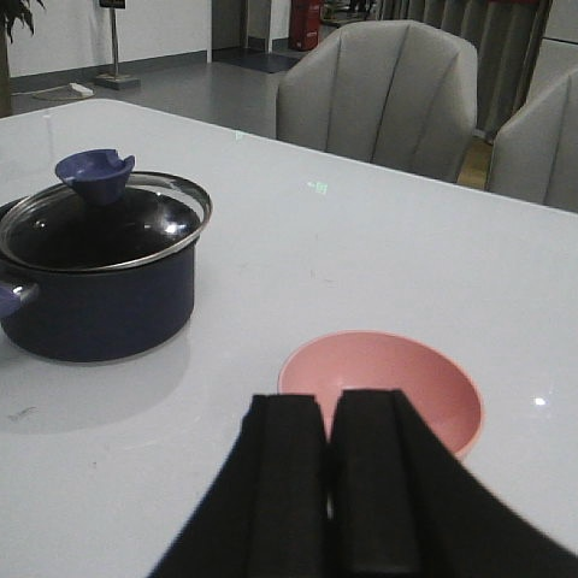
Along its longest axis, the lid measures 165 millimeters.
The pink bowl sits 445 millimeters from the camera.
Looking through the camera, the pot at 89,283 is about 433 millimeters away.
